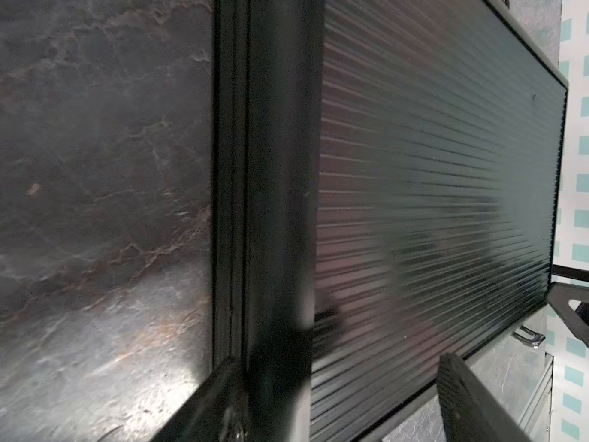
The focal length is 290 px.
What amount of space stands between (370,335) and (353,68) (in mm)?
110

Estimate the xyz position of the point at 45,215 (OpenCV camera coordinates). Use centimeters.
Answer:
(-8.0, -0.2, 10.9)

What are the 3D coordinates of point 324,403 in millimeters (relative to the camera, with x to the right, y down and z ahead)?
(14, 72, 123)

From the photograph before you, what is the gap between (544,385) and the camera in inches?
19.97

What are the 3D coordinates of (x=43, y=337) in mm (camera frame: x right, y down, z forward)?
(-82, 36, 113)

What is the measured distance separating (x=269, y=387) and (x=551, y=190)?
12.09 inches

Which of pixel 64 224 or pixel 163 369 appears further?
pixel 163 369

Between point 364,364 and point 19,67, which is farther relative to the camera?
point 364,364

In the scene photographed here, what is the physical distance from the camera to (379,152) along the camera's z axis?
0.12 meters

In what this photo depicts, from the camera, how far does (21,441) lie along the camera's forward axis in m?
0.11

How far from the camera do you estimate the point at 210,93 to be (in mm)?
130

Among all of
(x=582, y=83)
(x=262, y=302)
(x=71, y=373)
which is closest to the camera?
(x=262, y=302)

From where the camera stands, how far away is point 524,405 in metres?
0.45

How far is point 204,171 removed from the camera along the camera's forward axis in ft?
0.43

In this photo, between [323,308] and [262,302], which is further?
[323,308]

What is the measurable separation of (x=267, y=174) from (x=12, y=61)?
0.274 feet

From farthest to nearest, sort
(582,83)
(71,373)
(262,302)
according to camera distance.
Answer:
(582,83) > (71,373) > (262,302)

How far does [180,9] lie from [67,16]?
1.43 inches

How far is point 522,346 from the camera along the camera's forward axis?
16.20 inches

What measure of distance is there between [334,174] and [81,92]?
0.09 meters

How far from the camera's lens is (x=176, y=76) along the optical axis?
4.86 inches

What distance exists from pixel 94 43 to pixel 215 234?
0.07 metres

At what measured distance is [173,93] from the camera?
124 millimetres
